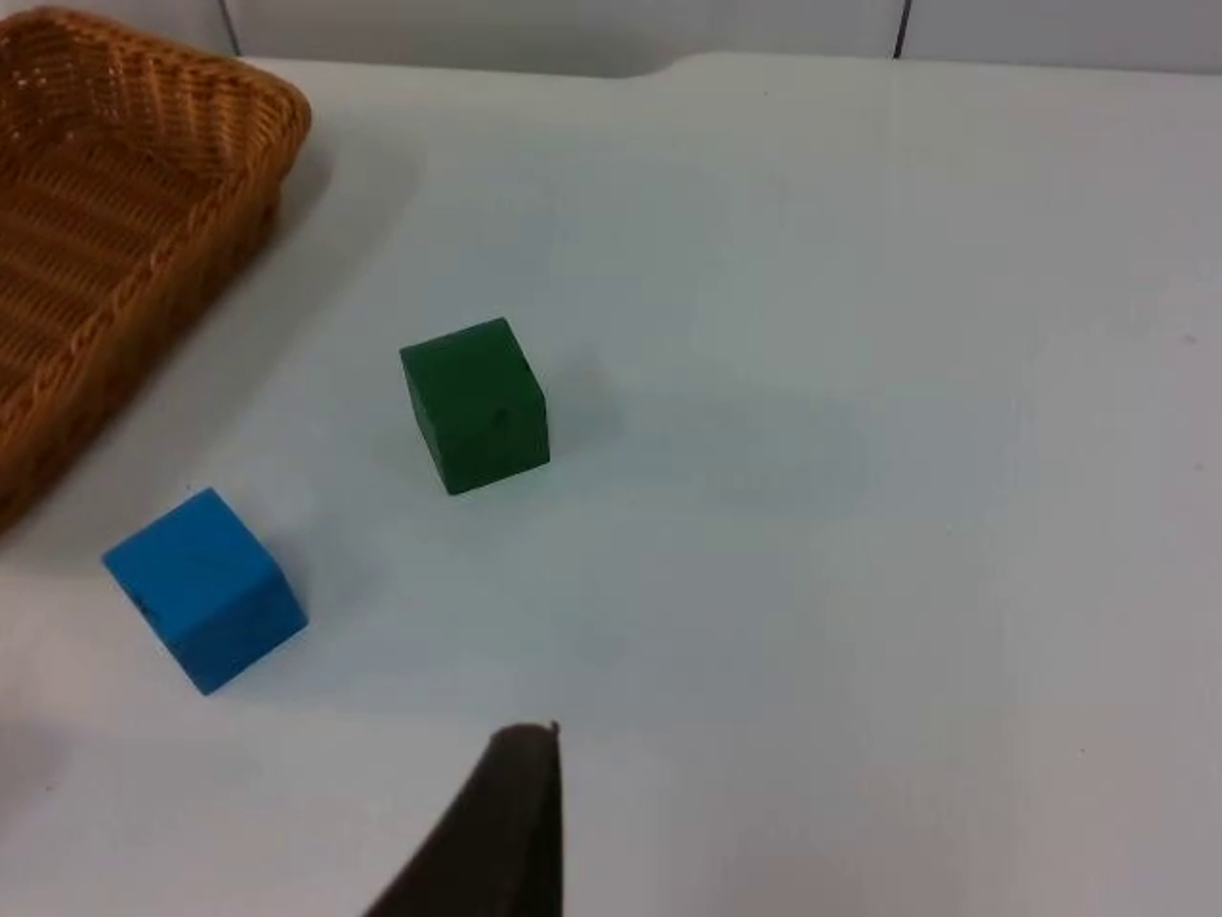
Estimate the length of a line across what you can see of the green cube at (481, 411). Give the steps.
Actual span ≈ 6.6 cm
Edges: (455, 332), (503, 477)
Span in the image = √((503 − 455)² + (477 − 332)²) = 153 px
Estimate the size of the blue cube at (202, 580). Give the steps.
Actual span ≈ 6.7 cm
Edges: (158, 518), (258, 658)
Span in the image = √((258 − 158)² + (658 − 518)²) = 172 px
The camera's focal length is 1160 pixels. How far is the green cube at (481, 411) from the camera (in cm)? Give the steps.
Depth = focal length × actual span ÷ span in the image = 1160 × 6.6 ÷ 153 = 50.0 cm
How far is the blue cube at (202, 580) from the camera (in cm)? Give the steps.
Depth = focal length × actual span ÷ span in the image = 1160 × 6.7 ÷ 172 = 45.2 cm
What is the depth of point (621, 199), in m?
0.613
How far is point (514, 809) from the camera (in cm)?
9.7
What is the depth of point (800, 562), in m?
0.490
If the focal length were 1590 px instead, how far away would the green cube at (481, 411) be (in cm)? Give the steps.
Depth = focal length × actual span ÷ span in the image = 1590 × 6.6 ÷ 153 = 68.6 cm
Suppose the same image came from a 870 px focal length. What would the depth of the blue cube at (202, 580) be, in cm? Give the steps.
Depth = focal length × actual span ÷ span in the image = 870 × 6.7 ÷ 172 = 33.9 cm
